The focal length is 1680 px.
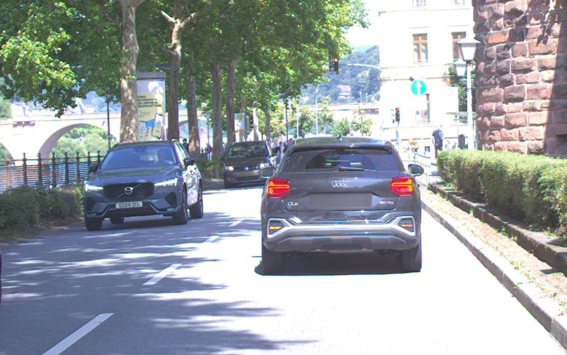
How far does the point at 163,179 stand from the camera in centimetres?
3180

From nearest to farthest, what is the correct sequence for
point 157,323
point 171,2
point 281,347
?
point 281,347 < point 157,323 < point 171,2

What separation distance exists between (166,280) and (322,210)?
189 centimetres

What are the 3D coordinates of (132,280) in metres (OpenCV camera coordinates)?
(-1.64, 1.11, 18.41)

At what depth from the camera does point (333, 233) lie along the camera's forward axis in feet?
58.1

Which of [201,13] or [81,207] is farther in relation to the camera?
[201,13]

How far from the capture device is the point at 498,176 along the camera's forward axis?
29.0 m

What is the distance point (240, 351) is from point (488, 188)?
19524 millimetres

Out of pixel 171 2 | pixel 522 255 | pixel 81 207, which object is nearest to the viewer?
pixel 522 255

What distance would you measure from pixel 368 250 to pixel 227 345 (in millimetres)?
5626

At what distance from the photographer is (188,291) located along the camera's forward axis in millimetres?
16851

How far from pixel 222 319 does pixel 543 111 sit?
37939 millimetres

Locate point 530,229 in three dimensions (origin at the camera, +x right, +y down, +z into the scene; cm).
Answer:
(306, 64, 2077)

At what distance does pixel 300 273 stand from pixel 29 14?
32.8m

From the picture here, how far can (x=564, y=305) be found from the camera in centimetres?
1356

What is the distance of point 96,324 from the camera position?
13.9m

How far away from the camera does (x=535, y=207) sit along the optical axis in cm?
2233

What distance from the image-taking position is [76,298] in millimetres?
16624

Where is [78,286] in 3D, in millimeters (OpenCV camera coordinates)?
(-2160, 1139, 17940)

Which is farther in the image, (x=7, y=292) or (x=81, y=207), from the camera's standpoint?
(x=81, y=207)

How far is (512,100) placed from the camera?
52.2 m

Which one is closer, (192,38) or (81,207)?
(81,207)

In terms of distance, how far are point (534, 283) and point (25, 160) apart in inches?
1446
